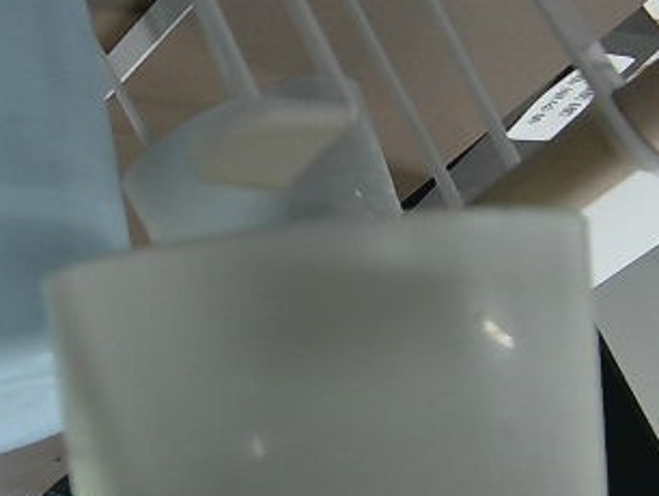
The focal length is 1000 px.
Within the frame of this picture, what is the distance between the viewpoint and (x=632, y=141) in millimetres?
164

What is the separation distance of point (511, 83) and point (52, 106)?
347 millimetres

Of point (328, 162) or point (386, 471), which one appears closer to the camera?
point (386, 471)

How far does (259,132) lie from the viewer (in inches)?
5.69

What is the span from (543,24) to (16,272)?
1.147 feet

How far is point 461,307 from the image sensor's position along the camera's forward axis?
4.26 inches

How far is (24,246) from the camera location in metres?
0.17

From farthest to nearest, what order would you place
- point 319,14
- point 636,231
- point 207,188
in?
point 636,231
point 319,14
point 207,188

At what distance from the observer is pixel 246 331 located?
4.10 inches

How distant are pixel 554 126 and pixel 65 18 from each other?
49.5cm

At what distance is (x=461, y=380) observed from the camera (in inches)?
4.27

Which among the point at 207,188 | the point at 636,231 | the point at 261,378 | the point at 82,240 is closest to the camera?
the point at 261,378

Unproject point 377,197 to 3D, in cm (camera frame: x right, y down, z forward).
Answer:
(1.3, -1.4, 26.7)

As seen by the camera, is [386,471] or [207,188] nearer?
[386,471]

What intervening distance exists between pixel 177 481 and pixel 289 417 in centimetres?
1.5

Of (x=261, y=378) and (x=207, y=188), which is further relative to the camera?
(x=207, y=188)

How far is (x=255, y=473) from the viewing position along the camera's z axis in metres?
0.10

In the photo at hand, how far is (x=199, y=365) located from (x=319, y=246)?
0.02m

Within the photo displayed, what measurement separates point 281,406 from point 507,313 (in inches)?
1.07

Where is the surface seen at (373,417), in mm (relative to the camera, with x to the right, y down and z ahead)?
(4, 17, 105)

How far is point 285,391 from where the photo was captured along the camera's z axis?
104 mm

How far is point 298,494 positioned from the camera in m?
0.10

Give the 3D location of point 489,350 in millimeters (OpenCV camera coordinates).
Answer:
(17, 11, 110)
